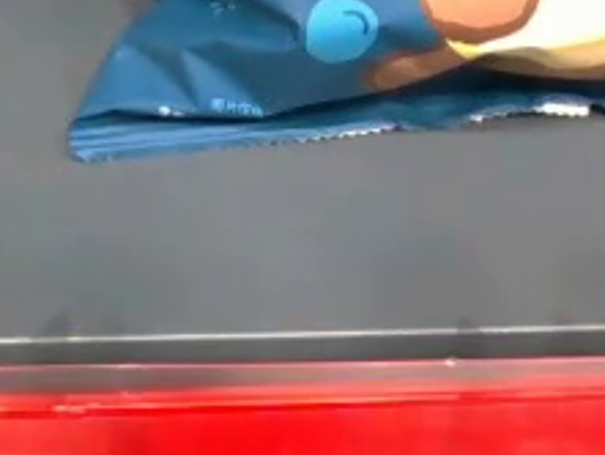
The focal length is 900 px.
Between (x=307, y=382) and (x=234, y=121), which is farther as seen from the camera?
(x=234, y=121)

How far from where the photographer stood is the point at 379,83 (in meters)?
0.20

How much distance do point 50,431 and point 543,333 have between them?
3.91 inches

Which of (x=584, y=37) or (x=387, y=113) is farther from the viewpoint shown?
(x=387, y=113)

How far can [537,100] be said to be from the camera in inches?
8.75

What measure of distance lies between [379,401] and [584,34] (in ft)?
0.29

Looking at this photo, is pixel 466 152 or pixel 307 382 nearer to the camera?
pixel 307 382

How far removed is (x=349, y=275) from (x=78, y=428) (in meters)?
0.06

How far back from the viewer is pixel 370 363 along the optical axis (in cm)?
17.4

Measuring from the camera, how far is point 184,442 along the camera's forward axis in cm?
17.5

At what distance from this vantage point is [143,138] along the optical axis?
20.9cm

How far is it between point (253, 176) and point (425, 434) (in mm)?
69

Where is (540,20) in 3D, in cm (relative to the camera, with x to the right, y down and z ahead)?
(4.8, -4.2, 18.8)

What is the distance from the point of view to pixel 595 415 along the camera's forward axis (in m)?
0.18

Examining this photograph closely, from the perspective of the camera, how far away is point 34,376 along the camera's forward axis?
0.16m

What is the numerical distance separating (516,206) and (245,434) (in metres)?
0.08

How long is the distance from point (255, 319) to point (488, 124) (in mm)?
83

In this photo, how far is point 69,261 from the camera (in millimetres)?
187

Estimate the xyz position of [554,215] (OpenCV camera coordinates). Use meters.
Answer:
(0.056, -0.003, 0.204)

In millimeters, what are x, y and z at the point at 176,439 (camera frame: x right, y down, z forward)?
(-25, 42, 174)

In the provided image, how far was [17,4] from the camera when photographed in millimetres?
248
